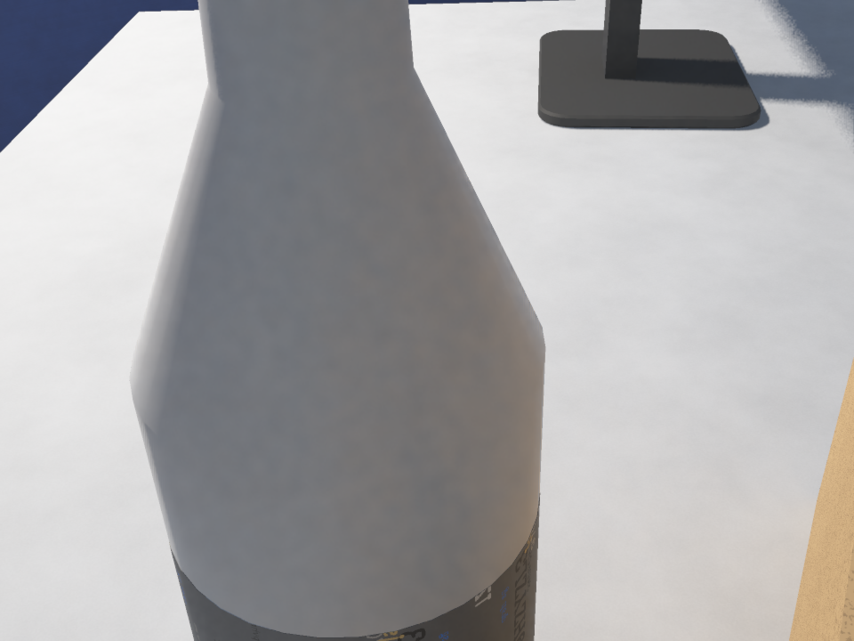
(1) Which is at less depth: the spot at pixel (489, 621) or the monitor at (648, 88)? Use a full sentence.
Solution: Of the spot at pixel (489, 621) and the monitor at (648, 88), the shallower in depth is the spot at pixel (489, 621).
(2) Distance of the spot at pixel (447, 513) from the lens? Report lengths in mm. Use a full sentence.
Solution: The spot at pixel (447, 513) has a depth from the camera of 158 millimeters.
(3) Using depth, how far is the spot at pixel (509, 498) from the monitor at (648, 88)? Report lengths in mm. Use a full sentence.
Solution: The segment joining the spot at pixel (509, 498) and the monitor at (648, 88) has a length of 664 millimeters.
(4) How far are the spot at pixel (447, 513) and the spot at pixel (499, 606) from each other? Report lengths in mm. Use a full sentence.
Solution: The segment joining the spot at pixel (447, 513) and the spot at pixel (499, 606) has a length of 34 millimeters.
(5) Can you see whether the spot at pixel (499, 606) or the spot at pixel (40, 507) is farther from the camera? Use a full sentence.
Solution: For the spot at pixel (499, 606) versus the spot at pixel (40, 507), the deeper object is the spot at pixel (40, 507).
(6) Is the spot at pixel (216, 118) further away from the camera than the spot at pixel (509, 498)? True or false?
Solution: false
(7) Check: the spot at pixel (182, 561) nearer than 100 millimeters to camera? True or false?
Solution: false
